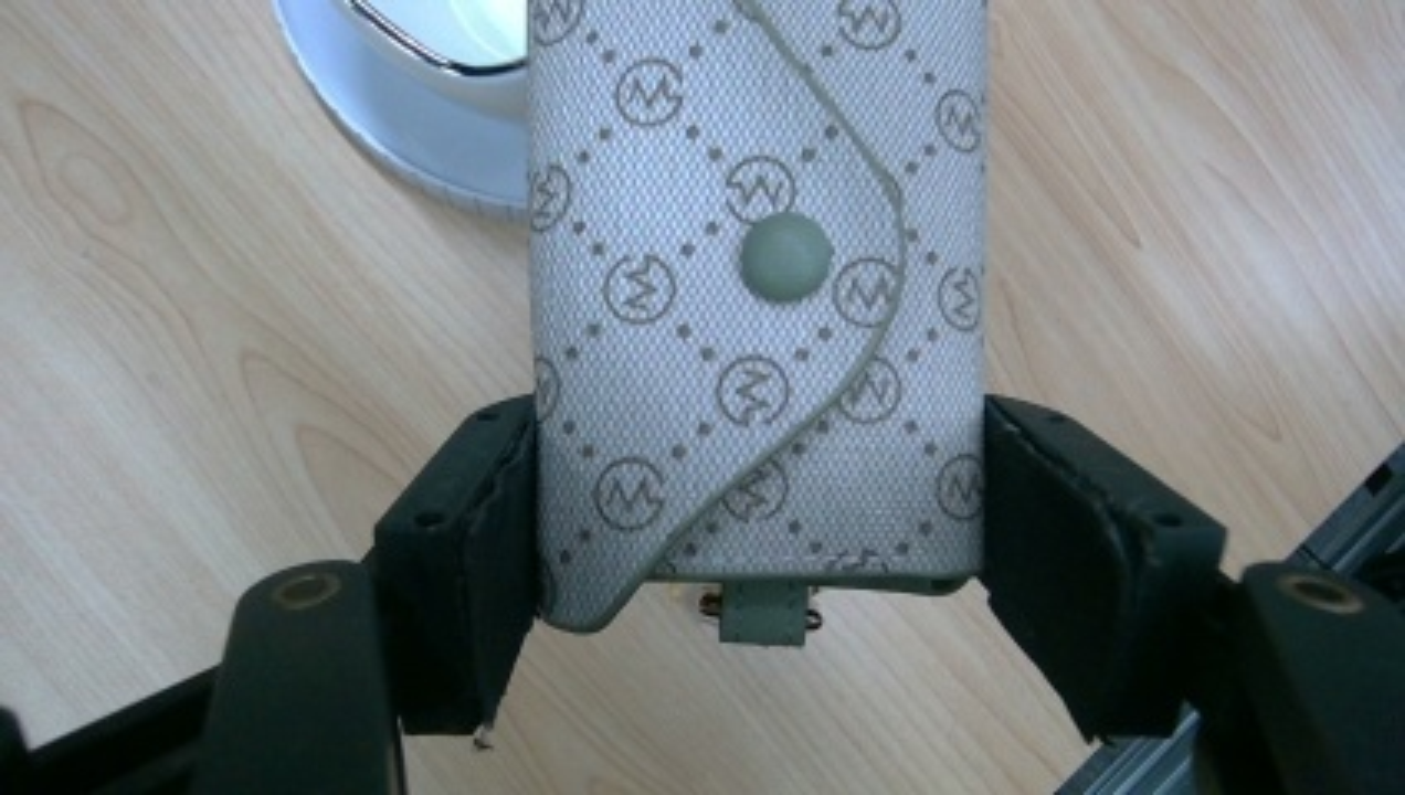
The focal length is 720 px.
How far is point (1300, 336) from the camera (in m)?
0.292
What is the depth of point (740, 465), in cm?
8.4
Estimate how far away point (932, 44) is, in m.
0.084
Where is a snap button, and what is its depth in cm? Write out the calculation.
Position in the image: (753, 279)
Opposite edges: (740, 258), (830, 258)
Apparent size = 830 - 740 = 90 px
Real size ≈ 1.0 cm
Distance from the camera = focal length × real size / apparent size = 720 × 1.0 / 90 = 8.0 cm
